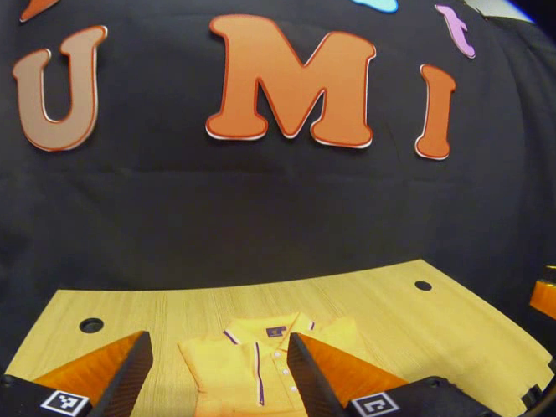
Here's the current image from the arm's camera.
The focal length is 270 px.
Operator: For this image, is the point at (x=119, y=33) less than 0.84m away from the camera?
Robot: yes
Operator: Work out how far the point at (x=316, y=180) is from the camera's viewpoint.
Robot: around 0.599m
Operator: The point at (x=424, y=302) is further than the point at (x=179, y=151) by how much?
Robot: around 0.073m
Operator: Which has the lower depth value, the point at (x=387, y=340) or the point at (x=342, y=309)?
Robot: the point at (x=387, y=340)
Operator: please estimate depth for the point at (x=406, y=156)
Robot: around 0.635m
